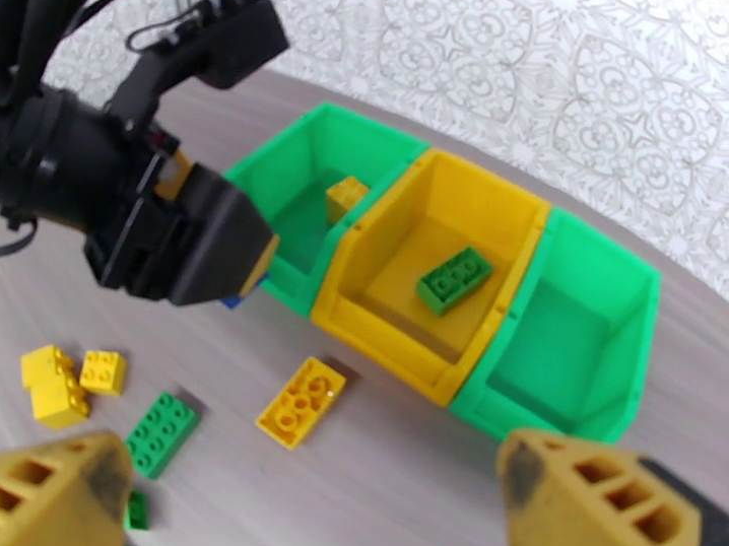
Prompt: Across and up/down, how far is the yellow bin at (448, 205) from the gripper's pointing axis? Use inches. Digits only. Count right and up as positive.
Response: [5, -2]

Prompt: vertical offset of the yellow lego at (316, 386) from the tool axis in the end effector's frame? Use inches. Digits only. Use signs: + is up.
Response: -5

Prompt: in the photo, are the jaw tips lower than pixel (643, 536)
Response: no

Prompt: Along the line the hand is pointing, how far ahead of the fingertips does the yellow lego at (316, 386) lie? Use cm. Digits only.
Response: 16

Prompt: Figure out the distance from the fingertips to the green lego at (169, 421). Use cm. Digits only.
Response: 23

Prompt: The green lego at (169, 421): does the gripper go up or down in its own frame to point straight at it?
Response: down

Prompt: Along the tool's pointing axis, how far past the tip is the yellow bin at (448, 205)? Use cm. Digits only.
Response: 30

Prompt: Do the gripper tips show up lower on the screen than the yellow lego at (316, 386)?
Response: yes

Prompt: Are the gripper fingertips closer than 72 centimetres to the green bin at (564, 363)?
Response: yes

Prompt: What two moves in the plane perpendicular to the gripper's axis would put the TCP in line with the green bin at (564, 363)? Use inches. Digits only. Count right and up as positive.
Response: [8, -5]

